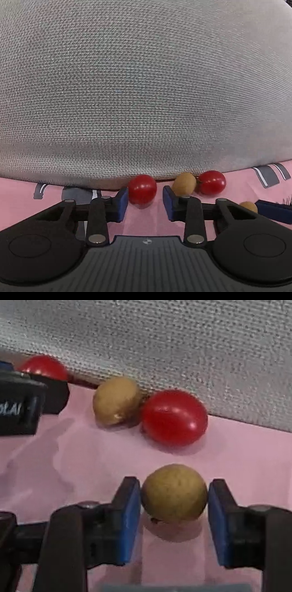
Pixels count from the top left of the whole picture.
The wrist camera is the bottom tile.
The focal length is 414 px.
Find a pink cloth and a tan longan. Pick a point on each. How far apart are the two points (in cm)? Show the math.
Pink cloth: pixel (269, 466), depth ≈ 21.2 cm
Tan longan: pixel (174, 492), depth ≈ 14.3 cm
Offset across the image ≈ 4.9 cm
Depth offset = 21.2 − 14.3 = 6.9 cm
Distance = √(offset across the image² + depth offset²) = √(4.9² + 6.9²) = 8.5 cm
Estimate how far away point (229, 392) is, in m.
0.226
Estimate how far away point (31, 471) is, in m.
0.205
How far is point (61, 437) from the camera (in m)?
0.221
